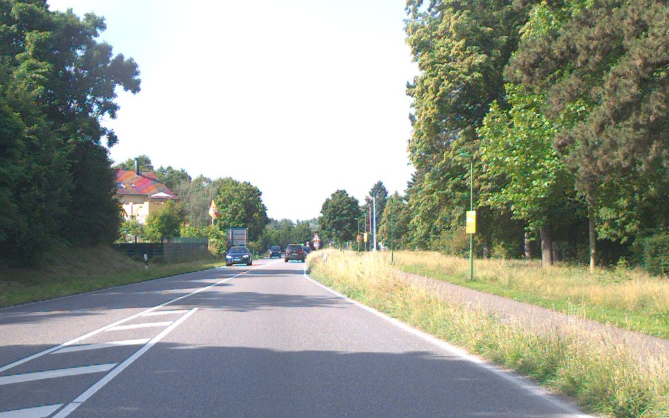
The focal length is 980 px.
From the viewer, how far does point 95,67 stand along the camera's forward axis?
150ft

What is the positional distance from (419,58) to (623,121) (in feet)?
71.5

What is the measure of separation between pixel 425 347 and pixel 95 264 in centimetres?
3563

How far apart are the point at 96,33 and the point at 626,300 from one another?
32.2 meters

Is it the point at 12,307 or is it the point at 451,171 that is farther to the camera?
the point at 451,171

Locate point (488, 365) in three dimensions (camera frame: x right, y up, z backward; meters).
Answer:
(2.00, -1.95, -12.78)

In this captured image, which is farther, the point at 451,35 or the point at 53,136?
the point at 451,35

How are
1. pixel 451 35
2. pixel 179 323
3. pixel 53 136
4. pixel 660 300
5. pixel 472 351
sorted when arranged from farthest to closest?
pixel 451 35
pixel 53 136
pixel 660 300
pixel 179 323
pixel 472 351

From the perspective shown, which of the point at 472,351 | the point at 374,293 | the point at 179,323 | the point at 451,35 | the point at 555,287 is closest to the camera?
the point at 472,351

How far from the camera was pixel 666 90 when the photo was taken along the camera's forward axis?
28.0 meters

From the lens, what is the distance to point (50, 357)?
42.0 feet

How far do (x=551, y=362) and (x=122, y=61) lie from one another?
39.7m

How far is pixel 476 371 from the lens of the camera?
12.2 meters

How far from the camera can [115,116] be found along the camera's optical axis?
4701 centimetres

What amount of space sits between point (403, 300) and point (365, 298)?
5621 mm

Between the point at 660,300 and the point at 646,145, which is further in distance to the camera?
the point at 646,145

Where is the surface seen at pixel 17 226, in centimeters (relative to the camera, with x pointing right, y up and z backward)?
(-1166, -62, -3557)

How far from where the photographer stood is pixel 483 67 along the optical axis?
170 ft

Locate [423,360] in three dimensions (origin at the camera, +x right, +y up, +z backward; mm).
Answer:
(1215, -1960, -13239)

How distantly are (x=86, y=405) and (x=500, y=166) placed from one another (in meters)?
33.7

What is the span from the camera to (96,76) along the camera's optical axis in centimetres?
4589

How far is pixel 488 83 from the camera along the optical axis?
52.8 metres

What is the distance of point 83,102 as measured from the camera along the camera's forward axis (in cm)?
4821
